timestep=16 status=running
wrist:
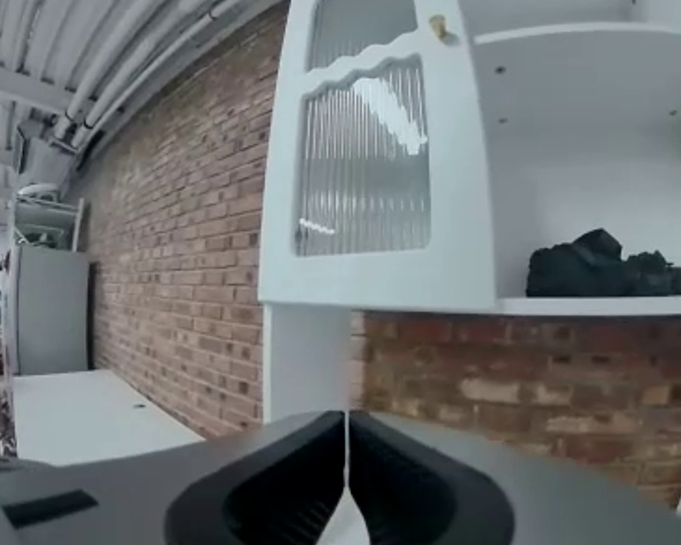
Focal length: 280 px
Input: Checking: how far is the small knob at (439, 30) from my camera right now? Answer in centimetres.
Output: 26.7 centimetres.
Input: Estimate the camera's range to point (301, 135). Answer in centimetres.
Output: 38.0 centimetres.
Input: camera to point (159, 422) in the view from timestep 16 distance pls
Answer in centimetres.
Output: 95.5 centimetres.
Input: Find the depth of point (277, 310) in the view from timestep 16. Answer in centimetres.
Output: 40.3 centimetres.
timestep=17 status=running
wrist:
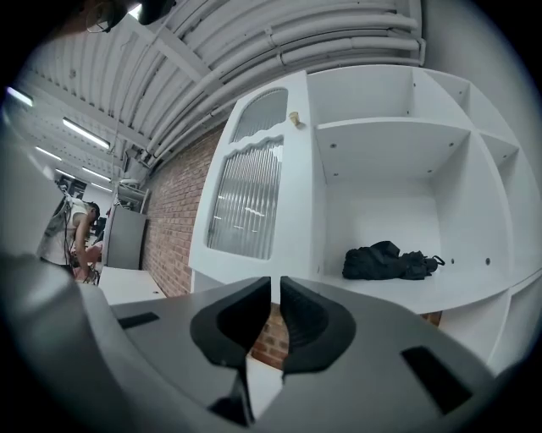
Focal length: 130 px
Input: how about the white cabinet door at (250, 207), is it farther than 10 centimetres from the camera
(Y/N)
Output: Y.
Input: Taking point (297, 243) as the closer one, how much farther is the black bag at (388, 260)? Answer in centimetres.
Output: 5.8 centimetres.
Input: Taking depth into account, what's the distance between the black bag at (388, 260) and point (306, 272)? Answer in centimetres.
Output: 23.7 centimetres.
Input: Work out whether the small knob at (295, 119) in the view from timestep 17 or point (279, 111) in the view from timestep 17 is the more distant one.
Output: Point (279, 111) in the view from timestep 17.
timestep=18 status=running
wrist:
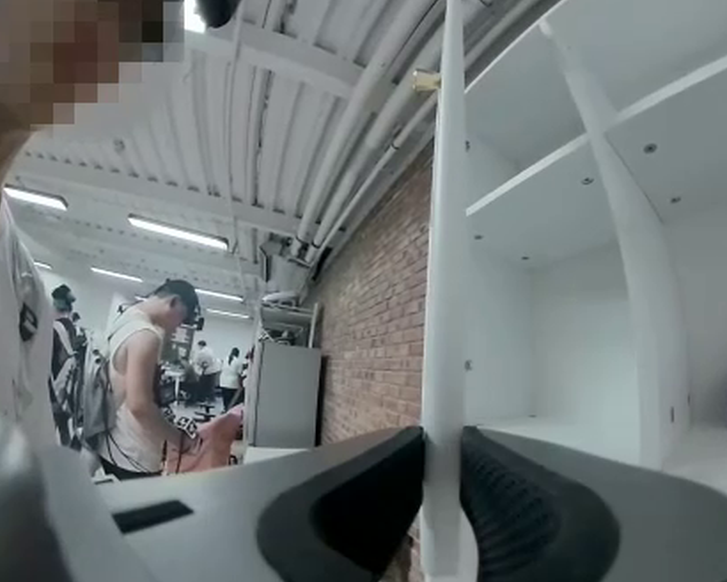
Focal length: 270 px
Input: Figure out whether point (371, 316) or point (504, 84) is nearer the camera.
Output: Point (504, 84).
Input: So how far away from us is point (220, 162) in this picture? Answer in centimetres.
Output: 235.6 centimetres.
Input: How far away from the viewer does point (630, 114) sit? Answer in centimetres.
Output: 14.4 centimetres.
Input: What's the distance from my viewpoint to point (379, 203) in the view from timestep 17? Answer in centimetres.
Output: 33.2 centimetres.
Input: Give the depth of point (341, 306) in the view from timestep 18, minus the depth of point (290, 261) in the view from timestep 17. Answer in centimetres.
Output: 212.5 centimetres.
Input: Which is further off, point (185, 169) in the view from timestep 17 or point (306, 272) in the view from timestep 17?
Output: Point (185, 169) in the view from timestep 17.
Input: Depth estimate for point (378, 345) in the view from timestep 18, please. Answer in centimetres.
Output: 140.4 centimetres.
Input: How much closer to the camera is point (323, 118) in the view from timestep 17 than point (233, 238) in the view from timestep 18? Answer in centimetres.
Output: 290.6 centimetres.
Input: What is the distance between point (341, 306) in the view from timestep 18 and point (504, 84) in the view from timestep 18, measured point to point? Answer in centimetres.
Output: 201.1 centimetres.
